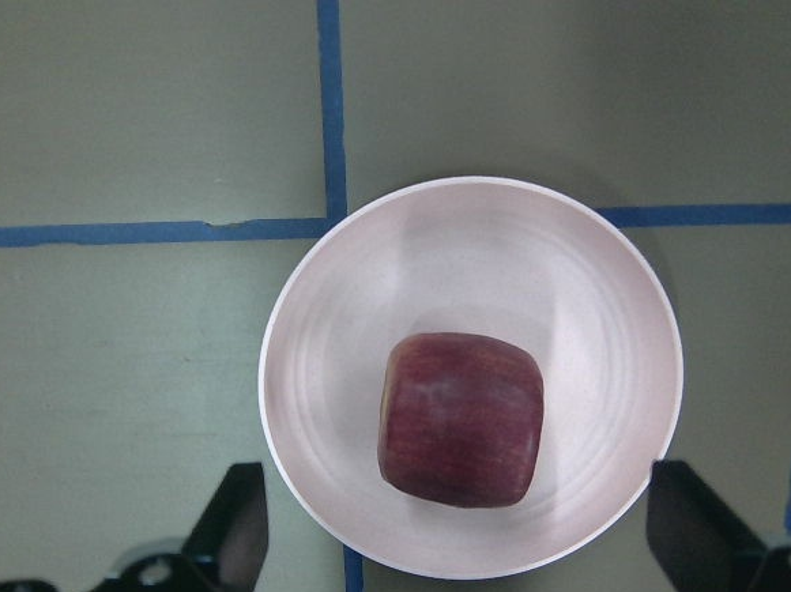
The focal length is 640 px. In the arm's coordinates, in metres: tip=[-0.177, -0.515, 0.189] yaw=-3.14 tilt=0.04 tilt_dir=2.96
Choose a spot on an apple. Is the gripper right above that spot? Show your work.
Apple: pixel (463, 393)
Where the gripper would land: (435, 372)
Offset right in the image: about 0.011 m
Offset up in the image: about -0.007 m
Image right, in the arm's axes = (cos(yaw), sin(yaw)) = (cos(-3.14), sin(-3.14)) = (-1.000, -0.002)
Image up, in the arm's axes = (-sin(yaw), cos(yaw)) = (0.002, -1.000)
Move = offset right * image right + offset up * image up = 0.011 * (-1.000, -0.002) + (-0.007) * (0.002, -1.000) = (-0.011, 0.007) m
Target = tip + move = (-0.177, -0.515) + (-0.011, 0.007) = (-0.188, -0.508) m
Distance to move = sqrt((-0.011)^2 + 0.007^2) = 0.013 m
Lined up (within 0.02 m)? 0.013 < 0.02, so yes
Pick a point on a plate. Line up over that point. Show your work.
Plate: pixel (497, 257)
Where the gripper would land: (435, 372)
Offset right in the image: about 0.033 m
Offset up in the image: about 0.038 m
Image right, in the arm's axes = (cos(yaw), sin(yaw)) = (cos(-3.14), sin(-3.14)) = (-1.000, -0.002)
Image up, in the arm's axes = (-sin(yaw), cos(yaw)) = (0.002, -1.000)
Move = offset right * image right + offset up * image up = 0.033 * (-1.000, -0.002) + 0.038 * (0.002, -1.000) = (-0.033, -0.038) m
Target = tip + move = (-0.177, -0.515) + (-0.033, -0.038) = (-0.210, -0.553) m
Distance to move = sqrt((-0.033)^2 + (-0.038)^2) = 0.050 m
Lined up before the move (within 0.02 m)? 0.050 >= 0.02, so no
